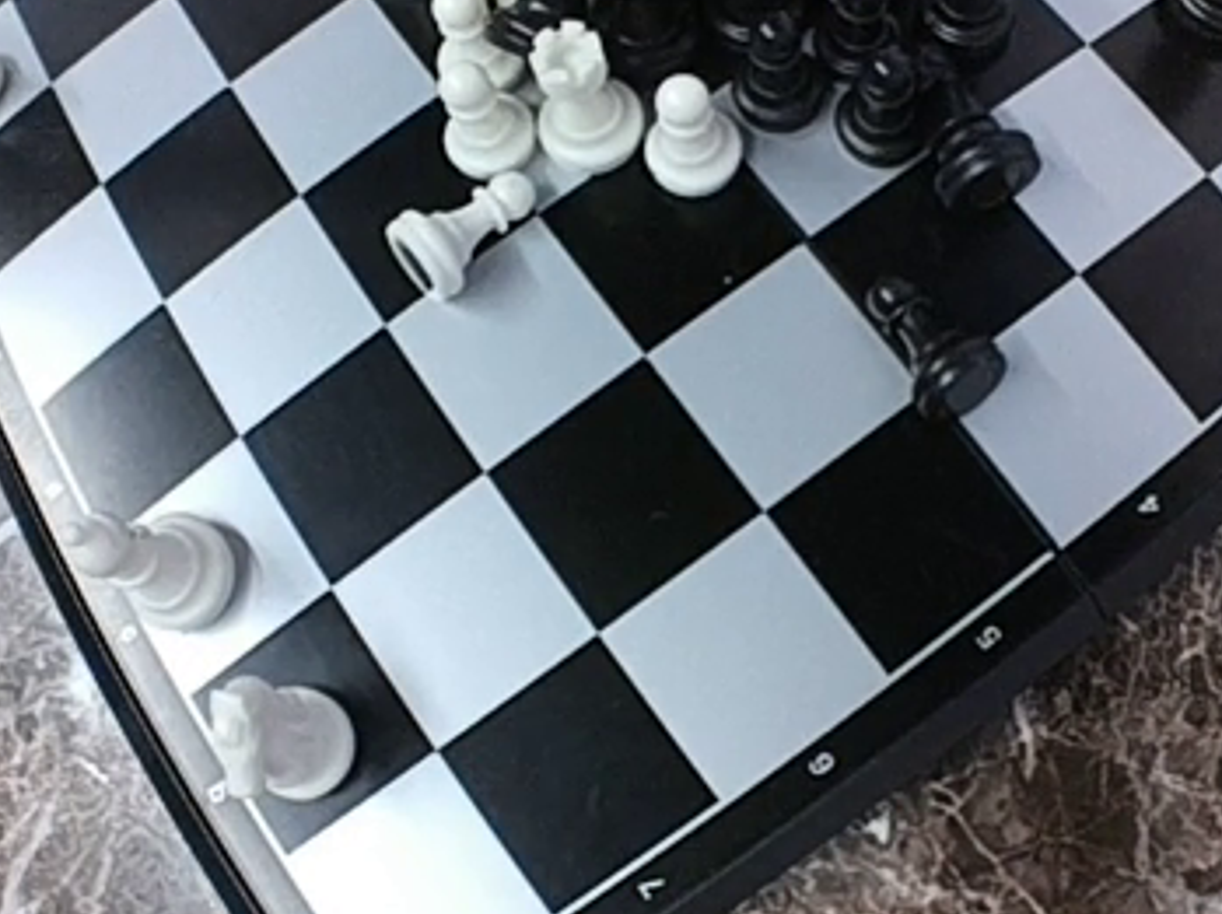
The small white pawn located at (691, 155) is roughly 1.5cm across.
The board lies at roughly 18.3cm from the camera.
